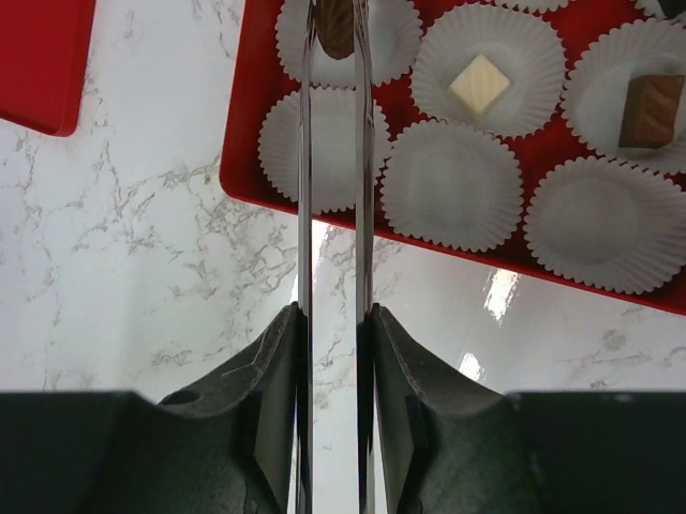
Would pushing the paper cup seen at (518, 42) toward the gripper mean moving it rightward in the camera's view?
no

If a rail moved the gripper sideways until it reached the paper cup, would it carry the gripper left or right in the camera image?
right

